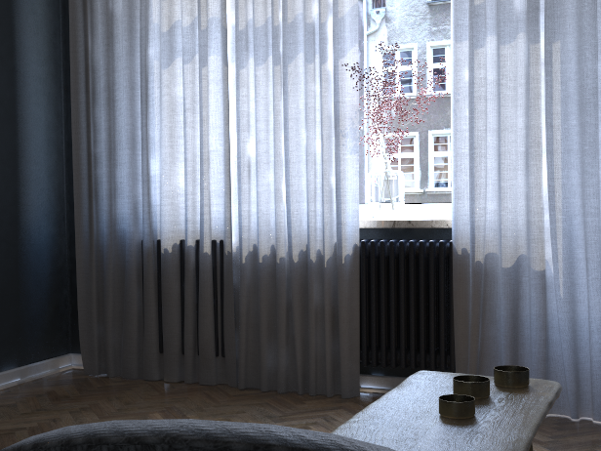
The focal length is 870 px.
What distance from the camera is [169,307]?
4437 mm

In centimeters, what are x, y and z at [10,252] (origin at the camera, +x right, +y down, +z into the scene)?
(-152, 14, 444)

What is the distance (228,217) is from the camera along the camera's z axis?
4.28m

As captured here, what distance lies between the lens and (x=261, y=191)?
420 cm

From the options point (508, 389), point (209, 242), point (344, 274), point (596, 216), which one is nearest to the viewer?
point (508, 389)

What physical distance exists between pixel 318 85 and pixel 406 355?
1.33 metres

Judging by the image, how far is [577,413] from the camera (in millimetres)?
3661

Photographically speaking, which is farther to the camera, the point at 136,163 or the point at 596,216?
the point at 136,163

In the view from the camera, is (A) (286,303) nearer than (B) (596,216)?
No

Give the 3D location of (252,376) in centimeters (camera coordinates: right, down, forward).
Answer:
(-24, 75, 430)

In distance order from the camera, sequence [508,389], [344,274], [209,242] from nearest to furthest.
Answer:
[508,389] → [344,274] → [209,242]

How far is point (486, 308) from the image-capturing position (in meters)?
3.86

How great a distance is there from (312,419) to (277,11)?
191cm

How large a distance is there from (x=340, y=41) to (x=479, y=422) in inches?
110

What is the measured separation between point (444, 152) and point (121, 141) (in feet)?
5.51

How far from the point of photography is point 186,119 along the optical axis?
14.4 feet

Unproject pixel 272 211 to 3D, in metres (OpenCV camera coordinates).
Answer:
(-0.14, -0.07, 4.22)

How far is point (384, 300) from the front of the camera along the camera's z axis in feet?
13.3

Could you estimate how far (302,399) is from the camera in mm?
4059

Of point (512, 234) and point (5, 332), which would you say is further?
point (5, 332)

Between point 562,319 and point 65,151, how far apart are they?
111 inches

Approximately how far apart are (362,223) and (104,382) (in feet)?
5.22

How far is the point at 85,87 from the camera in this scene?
181 inches
